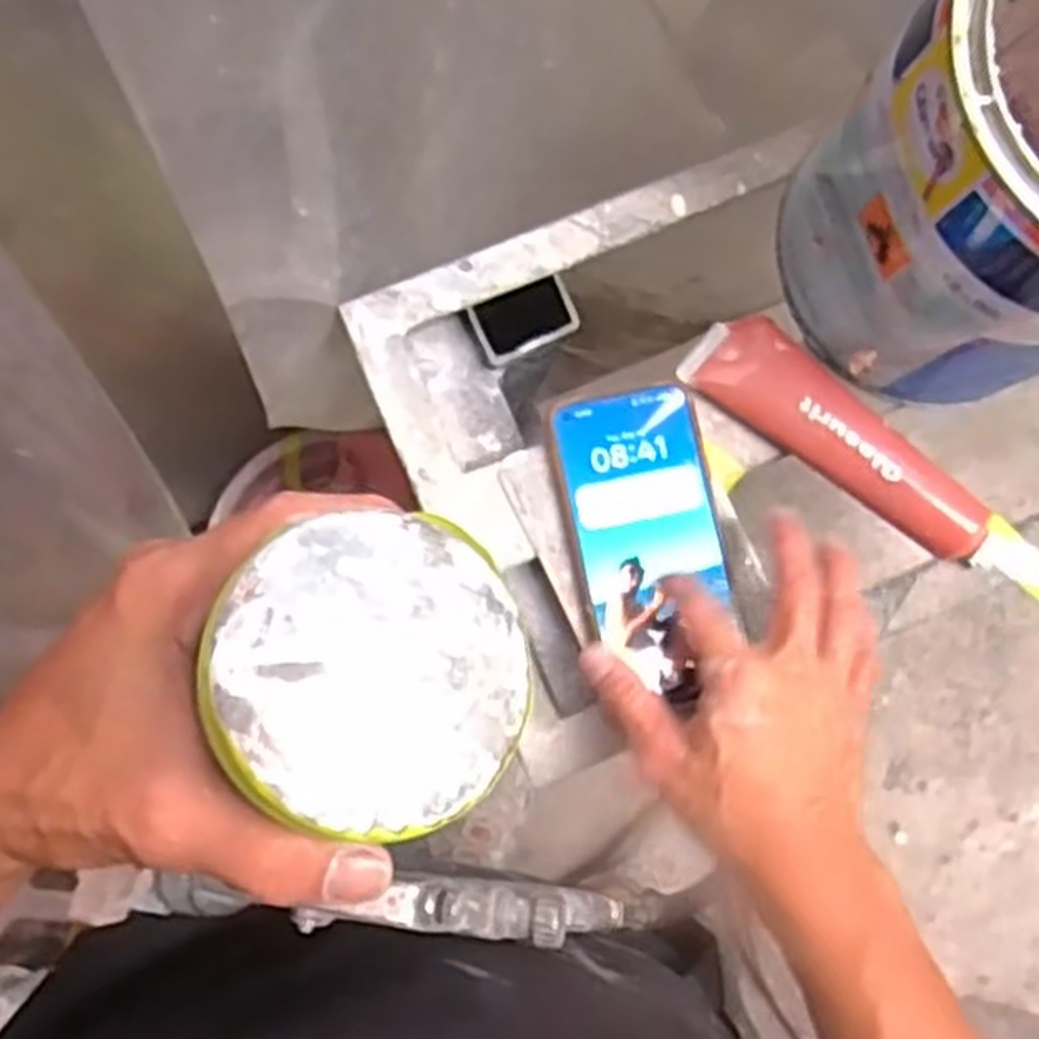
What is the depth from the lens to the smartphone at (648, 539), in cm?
53.6
